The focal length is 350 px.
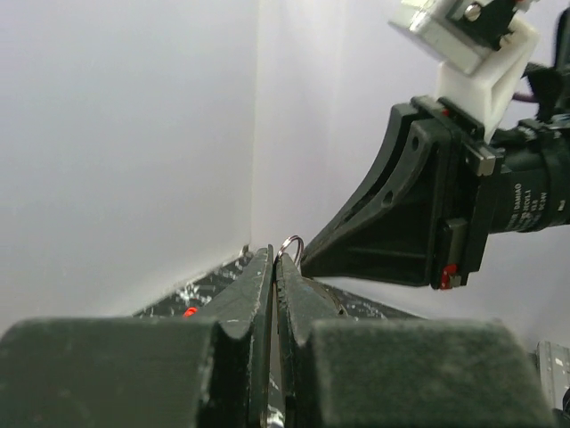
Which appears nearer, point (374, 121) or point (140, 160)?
point (140, 160)

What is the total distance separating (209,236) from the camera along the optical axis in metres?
0.930

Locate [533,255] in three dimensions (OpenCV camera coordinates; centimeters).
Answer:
(48.9, 7.5, 66.3)

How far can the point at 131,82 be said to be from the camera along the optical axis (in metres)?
0.660

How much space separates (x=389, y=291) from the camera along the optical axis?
0.842m

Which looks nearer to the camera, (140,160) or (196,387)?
(196,387)

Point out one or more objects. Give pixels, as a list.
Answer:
- keyring (291, 244)

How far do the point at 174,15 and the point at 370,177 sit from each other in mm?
664

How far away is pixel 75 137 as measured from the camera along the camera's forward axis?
60.3 centimetres

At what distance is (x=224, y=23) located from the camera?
80.2 cm

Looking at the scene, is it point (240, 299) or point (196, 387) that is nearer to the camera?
point (196, 387)

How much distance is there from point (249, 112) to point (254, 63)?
0.409 ft

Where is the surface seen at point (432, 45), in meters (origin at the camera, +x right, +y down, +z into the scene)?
(0.069, -0.077, 0.156)

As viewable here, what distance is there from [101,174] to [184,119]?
8.78 inches

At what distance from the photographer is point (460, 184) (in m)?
0.178

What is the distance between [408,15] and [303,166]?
2.435 feet

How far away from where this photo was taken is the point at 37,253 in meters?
0.587

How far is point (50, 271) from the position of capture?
0.610 meters
